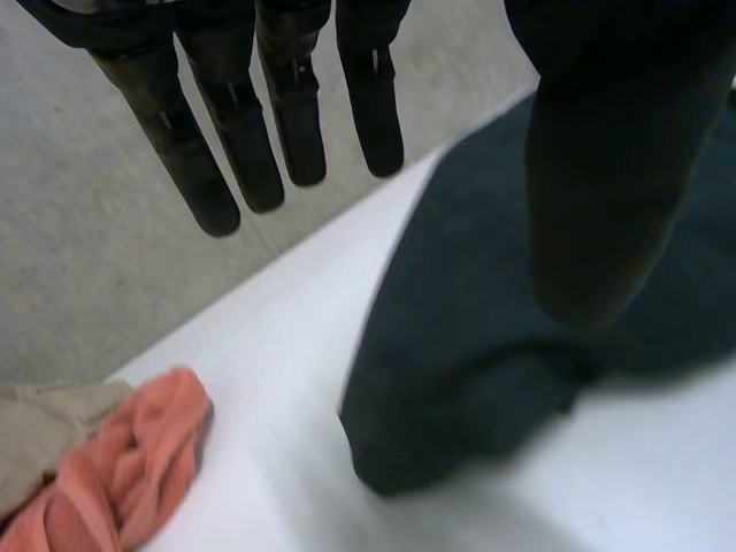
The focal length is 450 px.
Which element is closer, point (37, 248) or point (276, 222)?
point (37, 248)

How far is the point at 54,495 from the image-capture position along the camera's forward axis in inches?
11.54

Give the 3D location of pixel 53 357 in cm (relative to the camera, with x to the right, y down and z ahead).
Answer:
(-42.0, 10.3, 59.5)

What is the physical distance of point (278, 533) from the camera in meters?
0.252

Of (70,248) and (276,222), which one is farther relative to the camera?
(276,222)

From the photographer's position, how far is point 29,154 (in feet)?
1.797

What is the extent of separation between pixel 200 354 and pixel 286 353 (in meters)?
0.160

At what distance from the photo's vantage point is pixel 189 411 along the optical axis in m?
0.353

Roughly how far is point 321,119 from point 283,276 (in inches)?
10.80

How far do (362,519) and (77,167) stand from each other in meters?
0.570

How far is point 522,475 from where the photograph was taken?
0.702 feet

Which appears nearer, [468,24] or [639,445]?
[639,445]

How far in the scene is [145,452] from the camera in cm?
32.4

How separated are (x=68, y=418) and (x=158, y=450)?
7.25 inches

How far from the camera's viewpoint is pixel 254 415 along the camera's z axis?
361 mm

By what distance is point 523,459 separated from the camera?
221 mm

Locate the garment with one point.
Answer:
[484, 380]

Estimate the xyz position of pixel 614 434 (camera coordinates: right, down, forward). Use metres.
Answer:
(0.114, 0.072, 0.209)

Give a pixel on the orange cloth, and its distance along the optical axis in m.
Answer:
[116, 472], 0.319 m
